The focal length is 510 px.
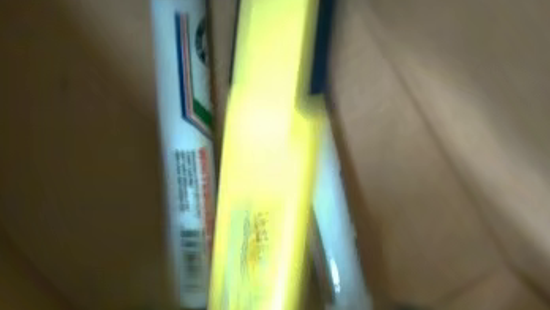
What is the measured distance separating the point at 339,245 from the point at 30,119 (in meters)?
0.100

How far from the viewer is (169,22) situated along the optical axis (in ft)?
0.442

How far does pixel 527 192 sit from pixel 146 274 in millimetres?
117

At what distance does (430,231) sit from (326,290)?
43mm

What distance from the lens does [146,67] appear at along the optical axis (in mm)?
150

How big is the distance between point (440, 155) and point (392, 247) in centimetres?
3.5

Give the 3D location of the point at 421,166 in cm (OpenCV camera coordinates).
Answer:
(4.9, 0.4, 17.1)

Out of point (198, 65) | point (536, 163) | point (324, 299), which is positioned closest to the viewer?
point (536, 163)

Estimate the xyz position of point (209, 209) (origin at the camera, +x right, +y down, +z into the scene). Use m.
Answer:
(-0.018, 0.015, 0.145)

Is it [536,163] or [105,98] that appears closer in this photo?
[536,163]

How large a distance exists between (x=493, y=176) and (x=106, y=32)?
11.3 cm

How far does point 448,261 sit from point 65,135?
0.440 feet

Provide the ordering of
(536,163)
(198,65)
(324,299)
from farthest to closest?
(324,299)
(198,65)
(536,163)

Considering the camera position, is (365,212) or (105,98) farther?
(365,212)

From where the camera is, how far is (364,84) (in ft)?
0.525

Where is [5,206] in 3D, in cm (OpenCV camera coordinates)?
(-8.3, 1.6, 15.8)

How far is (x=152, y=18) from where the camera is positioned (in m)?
0.137

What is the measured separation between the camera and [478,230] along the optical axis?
178 millimetres

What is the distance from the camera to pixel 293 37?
11.3cm

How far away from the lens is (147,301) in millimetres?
173

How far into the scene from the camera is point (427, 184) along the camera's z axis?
17.3cm

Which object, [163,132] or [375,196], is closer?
[163,132]

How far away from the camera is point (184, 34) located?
0.445 ft
